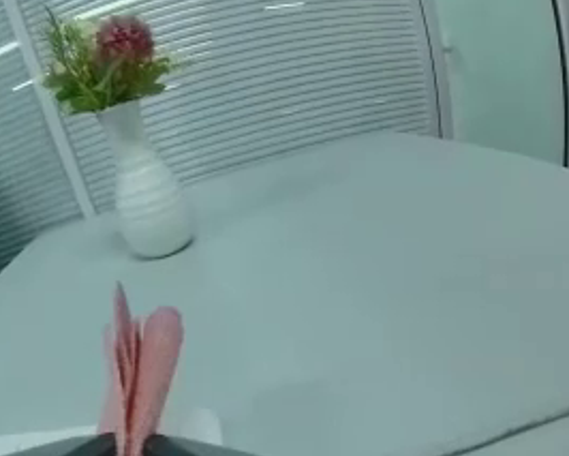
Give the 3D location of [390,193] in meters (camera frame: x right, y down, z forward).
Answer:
(0.152, -0.049, 0.502)

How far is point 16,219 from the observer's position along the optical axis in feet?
2.187

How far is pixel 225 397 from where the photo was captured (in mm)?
188

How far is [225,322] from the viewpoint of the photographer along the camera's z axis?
264mm

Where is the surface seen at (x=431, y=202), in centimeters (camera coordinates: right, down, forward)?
(19.2, -3.5, 45.3)

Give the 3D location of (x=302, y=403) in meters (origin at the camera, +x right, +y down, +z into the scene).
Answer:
(0.017, 0.101, 0.182)

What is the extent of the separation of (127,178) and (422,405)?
0.374m

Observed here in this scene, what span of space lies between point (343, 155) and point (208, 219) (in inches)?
15.32

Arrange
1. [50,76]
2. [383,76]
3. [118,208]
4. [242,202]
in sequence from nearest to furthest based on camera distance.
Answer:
[50,76] < [118,208] < [242,202] < [383,76]

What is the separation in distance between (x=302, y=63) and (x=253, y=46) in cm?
13.5

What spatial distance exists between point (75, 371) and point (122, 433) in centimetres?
18.2

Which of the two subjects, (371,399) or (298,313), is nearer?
(371,399)

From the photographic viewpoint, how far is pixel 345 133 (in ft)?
3.115

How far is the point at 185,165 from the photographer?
805mm

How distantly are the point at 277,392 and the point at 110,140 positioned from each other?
34.9cm

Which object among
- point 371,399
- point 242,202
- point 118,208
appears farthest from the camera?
point 242,202

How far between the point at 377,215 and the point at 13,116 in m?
0.835

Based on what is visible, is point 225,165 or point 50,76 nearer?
point 50,76

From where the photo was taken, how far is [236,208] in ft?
1.805

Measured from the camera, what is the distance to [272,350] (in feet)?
0.748

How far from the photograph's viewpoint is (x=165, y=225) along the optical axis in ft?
1.294

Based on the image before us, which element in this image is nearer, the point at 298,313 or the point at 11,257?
the point at 298,313

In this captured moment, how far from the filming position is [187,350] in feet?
0.761
